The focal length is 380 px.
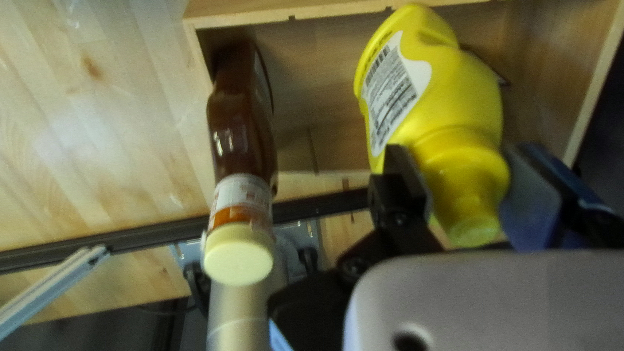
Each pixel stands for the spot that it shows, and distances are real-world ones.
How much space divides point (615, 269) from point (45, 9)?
0.378 meters

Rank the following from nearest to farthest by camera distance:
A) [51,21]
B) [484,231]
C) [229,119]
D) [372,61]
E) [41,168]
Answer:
[484,231] < [372,61] < [229,119] < [51,21] < [41,168]

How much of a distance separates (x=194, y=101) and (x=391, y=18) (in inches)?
8.34

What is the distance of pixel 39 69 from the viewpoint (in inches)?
12.68

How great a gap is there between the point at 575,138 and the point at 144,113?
36.5cm

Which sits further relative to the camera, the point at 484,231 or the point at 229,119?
the point at 229,119

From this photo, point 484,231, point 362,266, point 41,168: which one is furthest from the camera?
point 41,168

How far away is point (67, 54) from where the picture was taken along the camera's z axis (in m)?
0.317

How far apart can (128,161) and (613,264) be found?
40.3 centimetres

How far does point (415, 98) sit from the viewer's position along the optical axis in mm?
160

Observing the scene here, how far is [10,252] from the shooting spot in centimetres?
44.8

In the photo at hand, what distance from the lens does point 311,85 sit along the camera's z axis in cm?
35.9

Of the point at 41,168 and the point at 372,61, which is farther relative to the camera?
the point at 41,168

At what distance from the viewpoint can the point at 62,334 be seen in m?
0.544

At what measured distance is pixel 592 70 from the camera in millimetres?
252

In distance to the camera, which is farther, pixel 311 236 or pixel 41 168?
pixel 311 236

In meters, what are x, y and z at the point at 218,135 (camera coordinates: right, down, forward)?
(-0.059, -0.025, 0.239)

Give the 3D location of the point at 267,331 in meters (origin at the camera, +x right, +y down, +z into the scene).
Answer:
(-0.048, 0.166, 0.412)

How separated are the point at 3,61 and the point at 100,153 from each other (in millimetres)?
112

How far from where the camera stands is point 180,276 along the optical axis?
0.526m

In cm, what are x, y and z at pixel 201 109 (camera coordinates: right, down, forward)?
(-10.8, -6.4, 36.8)

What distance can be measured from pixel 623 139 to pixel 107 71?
64.1cm

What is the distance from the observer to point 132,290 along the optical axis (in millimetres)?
532
